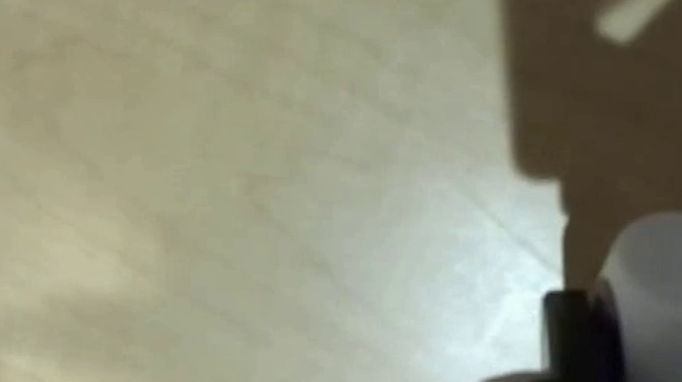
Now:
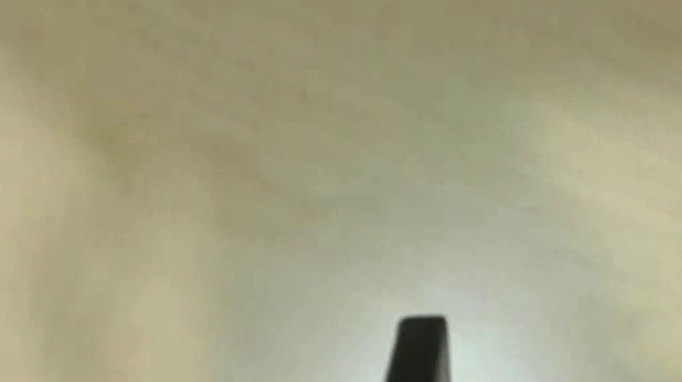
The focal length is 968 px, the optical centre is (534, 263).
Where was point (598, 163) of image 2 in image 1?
out of view
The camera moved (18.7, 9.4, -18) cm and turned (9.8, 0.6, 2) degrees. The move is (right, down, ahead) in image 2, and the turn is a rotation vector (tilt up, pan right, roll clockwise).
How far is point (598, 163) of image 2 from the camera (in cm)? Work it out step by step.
In image 1: out of view, so can't triangulate
Depth by eye: about 33.4 cm
